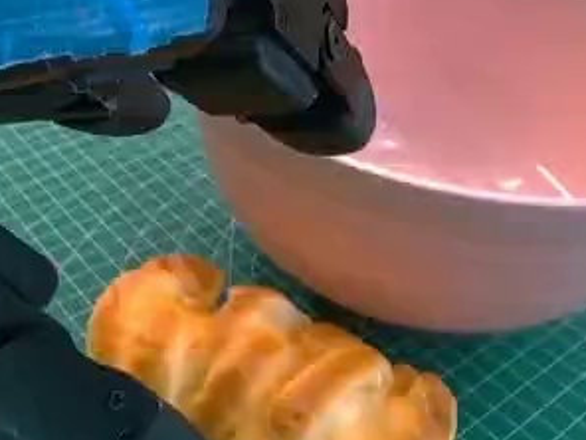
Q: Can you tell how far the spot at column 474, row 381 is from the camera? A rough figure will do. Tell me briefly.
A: Seen from the camera, the spot at column 474, row 381 lies at a depth of 11in.
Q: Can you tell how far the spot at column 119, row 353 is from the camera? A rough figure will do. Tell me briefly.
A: Seen from the camera, the spot at column 119, row 353 lies at a depth of 9in.
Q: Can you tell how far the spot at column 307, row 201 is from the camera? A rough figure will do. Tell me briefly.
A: Seen from the camera, the spot at column 307, row 201 lies at a depth of 9in.
